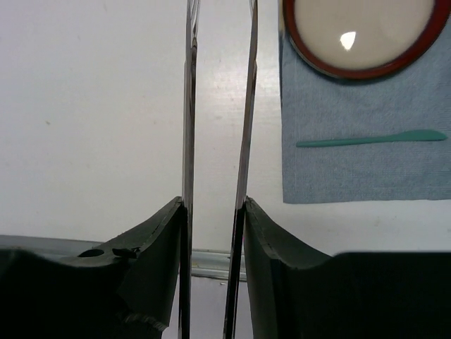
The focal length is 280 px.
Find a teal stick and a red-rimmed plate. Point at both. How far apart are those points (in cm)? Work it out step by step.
Teal stick: pixel (418, 134), depth ≈ 36.2 cm
Red-rimmed plate: pixel (349, 39), depth ≈ 36.3 cm
Difference across the image ≈ 15.6 cm
Depth difference = 36.3 − 36.2 = 0.1 cm
Total distance = √(difference across the image² + depth difference²) = √(15.6² + 0.1²) = 15.6 cm
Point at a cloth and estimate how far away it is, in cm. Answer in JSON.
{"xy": [323, 107], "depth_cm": 38.2}
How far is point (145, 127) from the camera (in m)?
0.441
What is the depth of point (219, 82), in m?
0.410
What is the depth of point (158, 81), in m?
0.428
